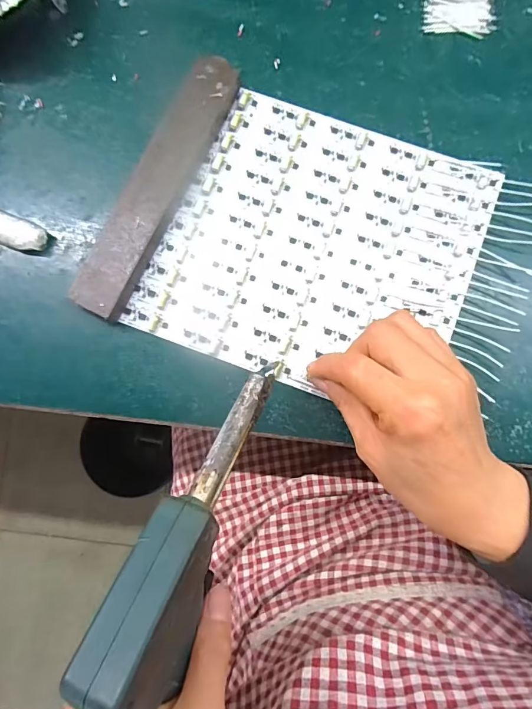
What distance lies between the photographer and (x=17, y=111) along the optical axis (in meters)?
0.304

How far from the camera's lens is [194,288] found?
29.1 cm

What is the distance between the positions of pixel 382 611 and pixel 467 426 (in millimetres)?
168

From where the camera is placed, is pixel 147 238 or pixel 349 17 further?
pixel 349 17

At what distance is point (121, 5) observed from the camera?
1.031ft

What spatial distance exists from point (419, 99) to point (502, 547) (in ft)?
1.008

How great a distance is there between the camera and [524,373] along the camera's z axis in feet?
0.928

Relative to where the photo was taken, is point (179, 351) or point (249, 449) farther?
point (249, 449)

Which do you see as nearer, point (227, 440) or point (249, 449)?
point (227, 440)

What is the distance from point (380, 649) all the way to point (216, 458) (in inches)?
6.06

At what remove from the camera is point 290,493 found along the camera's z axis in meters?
0.358

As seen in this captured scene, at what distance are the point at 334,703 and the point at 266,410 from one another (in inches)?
6.44

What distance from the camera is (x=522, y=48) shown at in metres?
0.311

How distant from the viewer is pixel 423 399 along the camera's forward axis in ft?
0.635

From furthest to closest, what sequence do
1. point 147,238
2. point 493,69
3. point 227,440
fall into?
point 493,69, point 147,238, point 227,440

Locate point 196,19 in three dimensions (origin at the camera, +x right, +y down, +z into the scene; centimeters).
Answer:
(-5.3, -25.6, 31.1)

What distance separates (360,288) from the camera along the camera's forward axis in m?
0.290

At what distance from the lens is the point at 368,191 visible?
11.68 inches

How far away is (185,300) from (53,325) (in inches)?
3.74

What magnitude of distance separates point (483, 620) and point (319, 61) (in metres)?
0.424

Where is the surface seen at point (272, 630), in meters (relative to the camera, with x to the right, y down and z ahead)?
(0.005, 0.217, 0.320)

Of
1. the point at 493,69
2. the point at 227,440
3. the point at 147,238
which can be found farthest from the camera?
the point at 493,69

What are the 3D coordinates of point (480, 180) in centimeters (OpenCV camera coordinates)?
(15.6, -12.6, 29.5)
